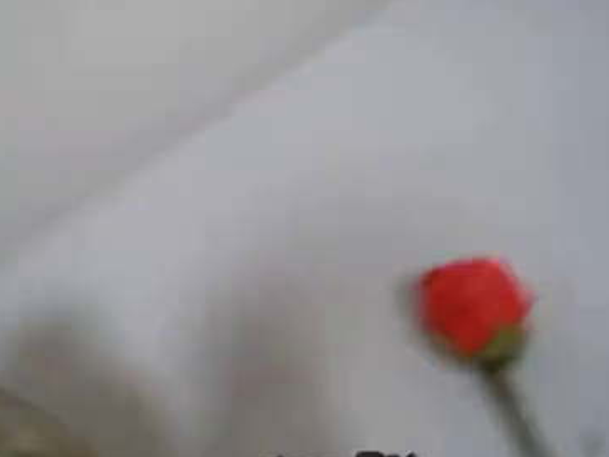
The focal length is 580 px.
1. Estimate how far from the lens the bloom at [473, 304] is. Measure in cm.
24.7 cm
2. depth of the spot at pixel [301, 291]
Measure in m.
0.308 m
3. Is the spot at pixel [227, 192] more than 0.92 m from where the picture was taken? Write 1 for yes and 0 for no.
0
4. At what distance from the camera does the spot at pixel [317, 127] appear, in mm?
385 mm
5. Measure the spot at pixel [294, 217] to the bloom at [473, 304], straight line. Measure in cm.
12.6 cm
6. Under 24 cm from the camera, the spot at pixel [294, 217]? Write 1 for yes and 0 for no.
0
